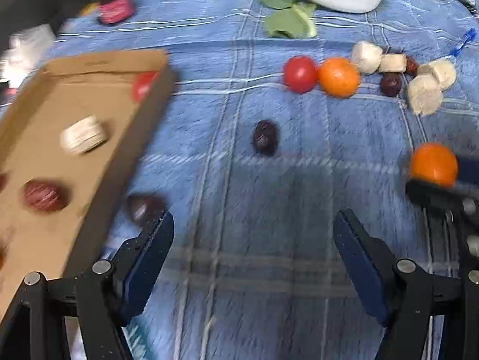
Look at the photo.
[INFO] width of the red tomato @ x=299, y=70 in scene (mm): 27
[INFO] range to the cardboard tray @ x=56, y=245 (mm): 149
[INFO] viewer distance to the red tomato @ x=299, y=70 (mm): 205
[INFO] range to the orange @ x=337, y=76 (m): 0.199
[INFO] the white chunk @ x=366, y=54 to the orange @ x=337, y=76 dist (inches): 1.8
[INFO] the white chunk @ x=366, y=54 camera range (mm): 213
